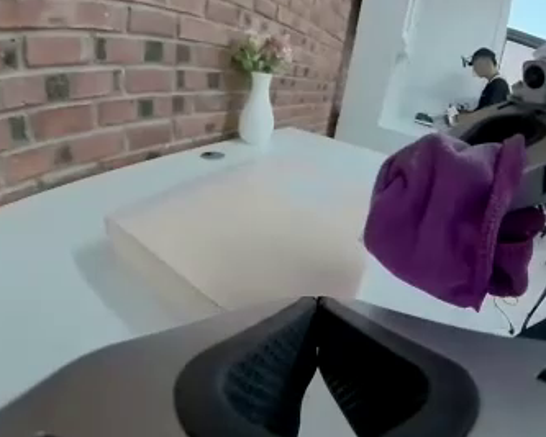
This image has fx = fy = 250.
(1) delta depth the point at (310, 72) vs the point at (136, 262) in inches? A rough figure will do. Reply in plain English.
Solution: The offset in depth of the point at (310, 72) relative to the point at (136, 262) is 30 inches.
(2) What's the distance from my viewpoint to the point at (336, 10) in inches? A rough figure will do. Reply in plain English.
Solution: The range from the camera to the point at (336, 10) is 37 inches.
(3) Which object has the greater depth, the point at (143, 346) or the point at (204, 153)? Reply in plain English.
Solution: Between the point at (143, 346) and the point at (204, 153), the one lying at greater depth is the point at (204, 153).
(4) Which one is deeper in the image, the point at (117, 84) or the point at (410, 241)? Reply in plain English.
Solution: Between the point at (410, 241) and the point at (117, 84), the greater distance from the camera belongs to the point at (117, 84).
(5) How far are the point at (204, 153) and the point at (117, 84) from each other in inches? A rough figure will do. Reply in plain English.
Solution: The segment joining the point at (204, 153) and the point at (117, 84) has a length of 10 inches.
